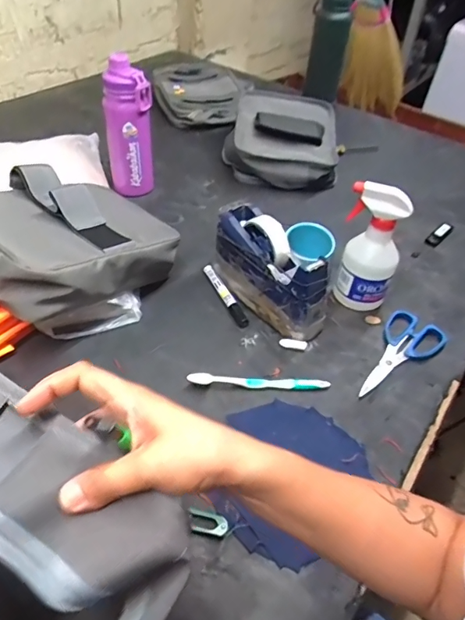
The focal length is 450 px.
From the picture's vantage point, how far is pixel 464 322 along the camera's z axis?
0.69 meters

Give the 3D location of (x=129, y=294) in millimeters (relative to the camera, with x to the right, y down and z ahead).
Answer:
(-146, -22, 639)

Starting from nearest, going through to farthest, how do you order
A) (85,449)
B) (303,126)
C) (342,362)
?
(85,449), (342,362), (303,126)

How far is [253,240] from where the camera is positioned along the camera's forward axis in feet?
2.09

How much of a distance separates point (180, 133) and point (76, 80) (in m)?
0.48

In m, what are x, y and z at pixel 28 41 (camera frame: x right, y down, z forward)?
(-0.523, -0.687, 1.154)

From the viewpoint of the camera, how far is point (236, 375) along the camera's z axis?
59.2 cm

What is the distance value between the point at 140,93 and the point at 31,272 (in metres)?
0.41

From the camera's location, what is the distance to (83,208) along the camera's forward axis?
61.9 cm

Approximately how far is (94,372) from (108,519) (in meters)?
0.09

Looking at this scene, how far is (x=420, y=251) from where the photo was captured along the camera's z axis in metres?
0.81

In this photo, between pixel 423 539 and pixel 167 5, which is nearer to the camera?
pixel 423 539

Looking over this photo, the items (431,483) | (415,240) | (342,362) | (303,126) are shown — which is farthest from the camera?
(431,483)

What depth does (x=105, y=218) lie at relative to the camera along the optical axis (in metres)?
0.64

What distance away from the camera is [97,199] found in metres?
0.64

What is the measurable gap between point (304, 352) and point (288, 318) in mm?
53

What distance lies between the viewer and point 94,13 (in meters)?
1.26

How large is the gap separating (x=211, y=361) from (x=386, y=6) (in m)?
1.70

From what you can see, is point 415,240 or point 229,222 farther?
point 415,240

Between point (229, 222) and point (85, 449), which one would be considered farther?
point (229, 222)

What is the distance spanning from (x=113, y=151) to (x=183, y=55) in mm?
881

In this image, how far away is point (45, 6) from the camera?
1.15 metres

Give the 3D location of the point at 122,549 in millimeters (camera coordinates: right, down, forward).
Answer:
(-64, 139, 263)
